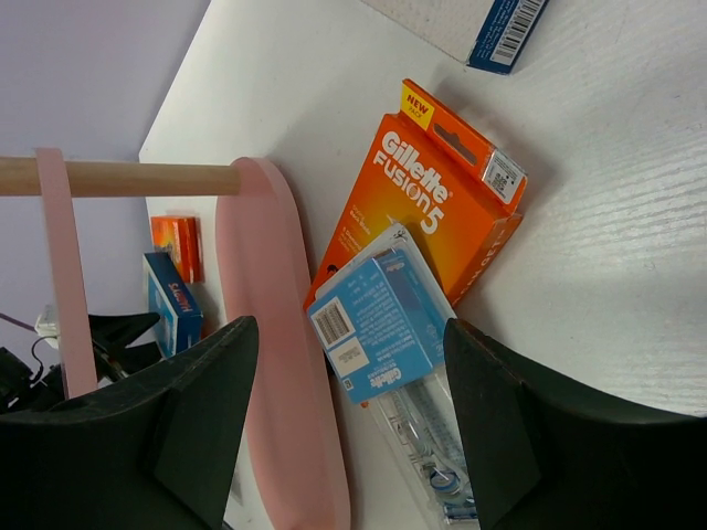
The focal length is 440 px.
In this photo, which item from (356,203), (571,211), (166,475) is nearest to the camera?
(166,475)

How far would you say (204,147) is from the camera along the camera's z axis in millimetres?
582

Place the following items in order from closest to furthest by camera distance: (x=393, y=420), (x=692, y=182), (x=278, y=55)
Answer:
(x=692, y=182) < (x=393, y=420) < (x=278, y=55)

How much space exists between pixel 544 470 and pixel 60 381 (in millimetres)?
674

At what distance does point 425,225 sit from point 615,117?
101 mm

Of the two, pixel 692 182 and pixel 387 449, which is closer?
pixel 692 182

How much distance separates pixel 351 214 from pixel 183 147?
465 mm

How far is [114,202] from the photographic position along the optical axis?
92.4 centimetres

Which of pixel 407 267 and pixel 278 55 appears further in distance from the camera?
pixel 278 55

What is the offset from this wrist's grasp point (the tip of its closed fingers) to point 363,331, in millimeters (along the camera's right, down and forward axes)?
(10, 21, 107)

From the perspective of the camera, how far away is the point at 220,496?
109mm

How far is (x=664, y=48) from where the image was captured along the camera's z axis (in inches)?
6.49

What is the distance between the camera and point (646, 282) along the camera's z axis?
0.178m

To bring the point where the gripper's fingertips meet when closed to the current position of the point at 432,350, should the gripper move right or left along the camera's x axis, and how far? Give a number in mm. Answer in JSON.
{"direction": "right", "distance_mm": 45}

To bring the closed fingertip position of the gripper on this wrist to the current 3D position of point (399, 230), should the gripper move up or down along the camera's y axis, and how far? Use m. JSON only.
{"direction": "up", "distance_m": 0.038}

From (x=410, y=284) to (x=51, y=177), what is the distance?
0.246 m

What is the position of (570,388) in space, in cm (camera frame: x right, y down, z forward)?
(4.2, 2.4, 8.3)

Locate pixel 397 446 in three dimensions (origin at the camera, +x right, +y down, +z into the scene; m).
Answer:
(0.030, 0.118, 0.280)

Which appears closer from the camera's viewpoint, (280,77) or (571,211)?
(571,211)

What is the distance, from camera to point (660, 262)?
0.568 ft

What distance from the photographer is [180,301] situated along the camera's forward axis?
2.009 ft

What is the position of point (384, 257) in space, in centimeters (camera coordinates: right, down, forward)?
(1.9, -0.3, 24.0)

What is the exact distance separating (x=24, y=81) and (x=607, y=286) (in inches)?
30.37

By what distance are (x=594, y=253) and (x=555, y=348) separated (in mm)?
51

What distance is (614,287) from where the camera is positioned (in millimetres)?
188

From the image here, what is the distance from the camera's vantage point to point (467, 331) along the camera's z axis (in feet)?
0.395

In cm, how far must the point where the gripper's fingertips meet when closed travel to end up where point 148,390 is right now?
7.6
